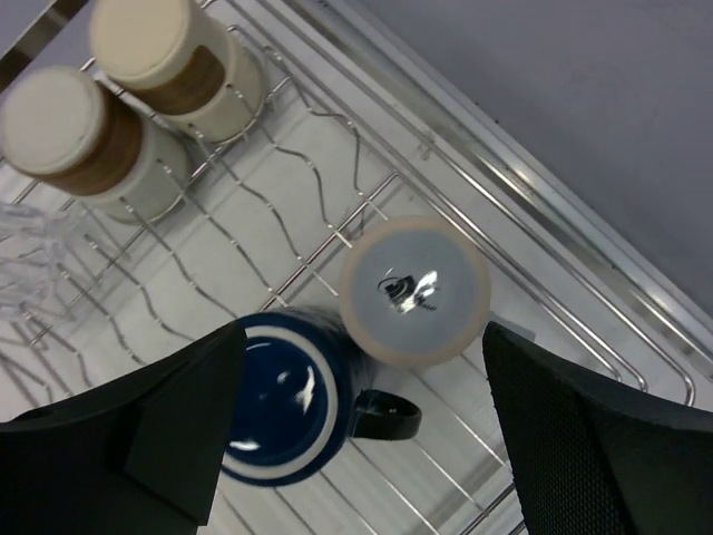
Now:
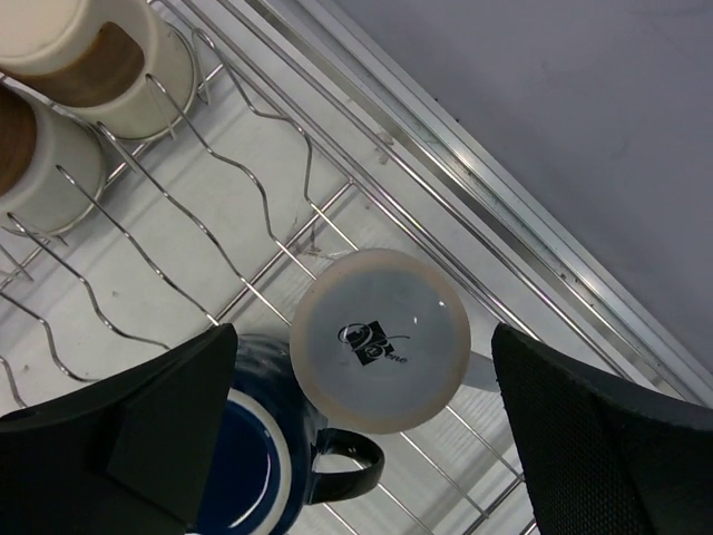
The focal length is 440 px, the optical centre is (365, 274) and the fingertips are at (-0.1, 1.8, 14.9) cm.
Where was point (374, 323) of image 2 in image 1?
[409, 277]
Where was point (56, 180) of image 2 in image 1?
[155, 173]
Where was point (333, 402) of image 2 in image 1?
[373, 342]
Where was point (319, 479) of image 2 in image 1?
[361, 416]
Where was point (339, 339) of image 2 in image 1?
[378, 290]
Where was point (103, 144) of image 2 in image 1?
[189, 149]
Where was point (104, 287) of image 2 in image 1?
[192, 260]
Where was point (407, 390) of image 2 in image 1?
[436, 333]
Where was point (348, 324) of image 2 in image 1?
[386, 278]
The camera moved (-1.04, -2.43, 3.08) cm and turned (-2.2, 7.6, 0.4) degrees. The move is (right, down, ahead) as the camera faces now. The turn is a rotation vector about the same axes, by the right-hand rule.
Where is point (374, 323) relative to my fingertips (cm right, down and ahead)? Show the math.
In image 1: (409, 277)
Lens distortion: small
Without the rotation = (409, 277) rotated by (2.2, -7.6, -0.4) degrees = (350, 260)
Disparity in y = 260 - 323 = -63 px
Pixels from centre = 260 - 274 = -14 px
Depth = (focal length * move down - pixels from centre * move ahead) / disparity = (440 * (-2.43) - (-14) * 3.08) / (-63) = (-1069.2 - (-43.12)) / (-63) = -1026.08 / (-63) = 16.3 cm
Right of the camera = (x - centre x) * depth / focal length = (374 - 365) * 16.3 / 440 = 0.3 cm
Down from the camera = (y - centre y) * depth / focal length = (323 - 274) * 16.3 / 440 = 1.8 cm
Offset = (right, down, depth) - fingertips = (0.3, 1.8, 16.3) - (-0.1, 1.8, 14.9) = (0.4, 0.0, 1.4) cm
Would closing now pinch that exact spot? maybe
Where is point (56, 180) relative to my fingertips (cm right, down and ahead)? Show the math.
In image 1: (155, 173)
Lens distortion: small
Without the rotation = (155, 173) rotated by (2.2, -7.6, -0.4) degrees = (75, 148)
Disparity in y = 148 - 180 = -32 px
Pixels from centre = 148 - 274 = -126 px
Depth = (focal length * move down - pixels from centre * move ahead) / disparity = (440 * (-2.43) - (-126) * 3.08) / (-32) = (-1069.2 - (-388.08)) / (-32) = -681.12 / (-32) = 21.3 cm
Right of the camera ~ -15.2 cm
Down from the camera ~ -4.6 cm
Offset = (right, down, depth) - fingertips = (-15.2, -4.6, 21.3) - (-0.1, 1.8, 14.9) = (-15.1, -6.4, 6.4) cm
Would closing now pinch that exact spot? no
